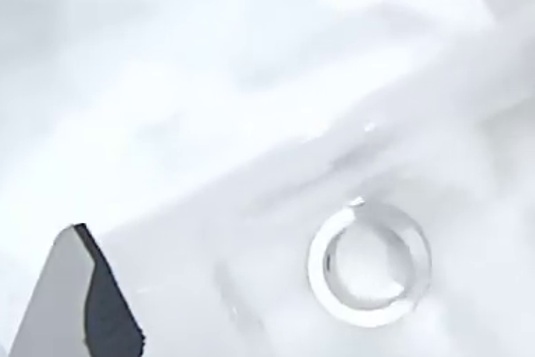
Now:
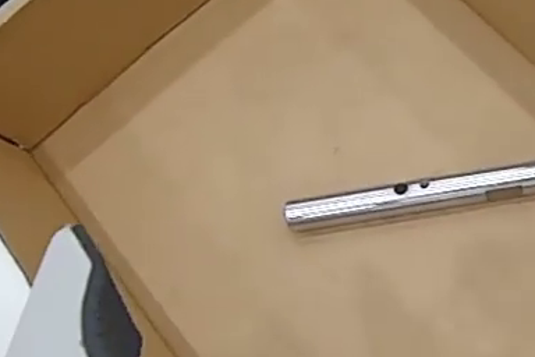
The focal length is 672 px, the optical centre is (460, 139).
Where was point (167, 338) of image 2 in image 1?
out of view
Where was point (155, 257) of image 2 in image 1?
out of view
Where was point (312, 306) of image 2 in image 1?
out of view
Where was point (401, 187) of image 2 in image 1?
out of view
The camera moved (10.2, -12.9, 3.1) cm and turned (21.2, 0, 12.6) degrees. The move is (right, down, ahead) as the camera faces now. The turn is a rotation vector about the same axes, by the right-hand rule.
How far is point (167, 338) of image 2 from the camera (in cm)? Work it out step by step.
Match in image 1: out of view, so can't triangulate
Depth ≈ 27.7 cm
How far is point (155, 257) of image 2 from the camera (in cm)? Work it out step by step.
Match in image 1: out of view, so can't triangulate
Depth ≈ 28.8 cm
